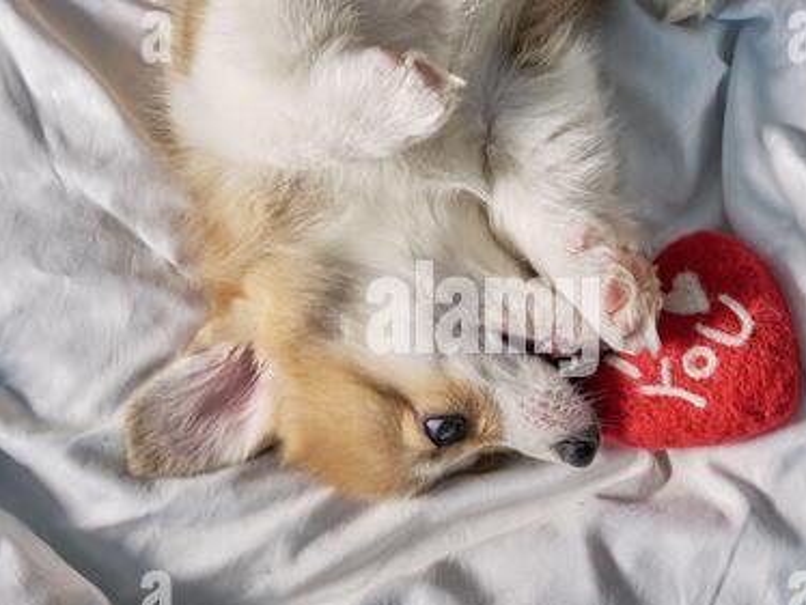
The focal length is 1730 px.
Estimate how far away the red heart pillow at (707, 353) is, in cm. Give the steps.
Opposite edges: (584, 383), (804, 383)
Actual span ≈ 10.1 cm
Span in pixels = 804 − 584 = 220 px
Depth = focal length × actual span / span in pixels = 1730 × 10.1 / 220 = 79.4 cm
